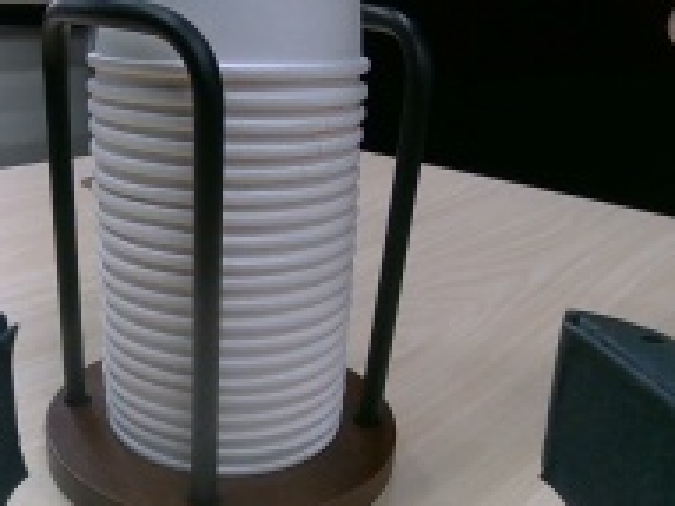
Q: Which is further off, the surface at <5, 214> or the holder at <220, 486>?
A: surface at <5, 214>
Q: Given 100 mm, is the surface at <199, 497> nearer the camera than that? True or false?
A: false
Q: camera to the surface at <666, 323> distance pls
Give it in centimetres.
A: 37.8
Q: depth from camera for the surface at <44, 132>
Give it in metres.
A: 1.852
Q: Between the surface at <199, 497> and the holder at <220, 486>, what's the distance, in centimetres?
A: 1.0
